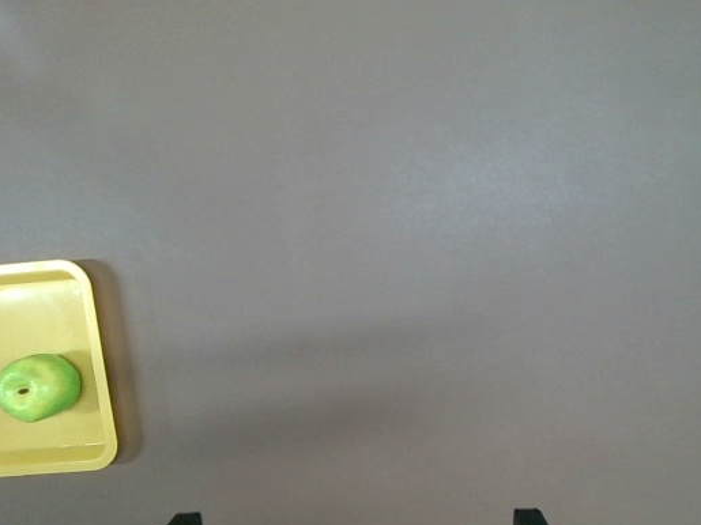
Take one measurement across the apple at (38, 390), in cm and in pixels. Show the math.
Physical span ≈ 7.4 cm
Edges: (28, 357), (48, 418)
Span in the image = √((48 − 28)² + (418 − 357)²) = 64 px
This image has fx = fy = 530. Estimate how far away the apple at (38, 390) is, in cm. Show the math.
Distance from the camera = focal length × physical span ÷ span in the image = 530 × 7.4 ÷ 64 = 61.3 cm
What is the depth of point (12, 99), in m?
0.619
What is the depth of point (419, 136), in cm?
60.2
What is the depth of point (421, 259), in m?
0.623
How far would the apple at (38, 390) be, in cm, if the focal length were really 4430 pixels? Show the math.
Distance from the camera = focal length × physical span ÷ span in the image = 4430 × 7.4 ÷ 64 = 512.2 cm
